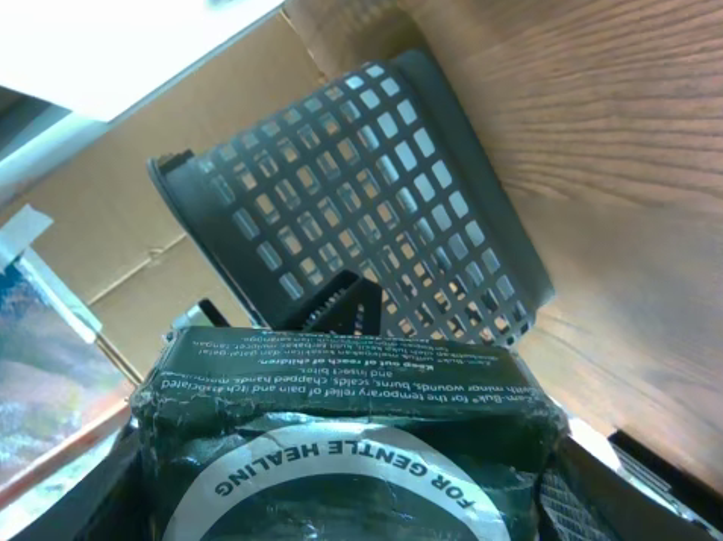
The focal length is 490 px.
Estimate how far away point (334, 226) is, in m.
0.455
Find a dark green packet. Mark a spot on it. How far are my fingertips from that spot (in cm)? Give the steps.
Where the fingertips would meet: pixel (318, 446), depth ≈ 9.5 cm
Dark green packet: pixel (322, 435), depth ≈ 6.7 cm
Ahead = object depth - fingertip depth = 6.7 - 9.5 = -2.8 cm
Right of the fingertips ≈ 0.0 cm
Down from the fingertips ≈ -1.2 cm
Distance = √(ahead² + right² + down²) = √((-2.8)² + 0.0² + (-1.2)²) = 3.0 cm
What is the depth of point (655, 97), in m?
0.268
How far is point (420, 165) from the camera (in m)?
0.468
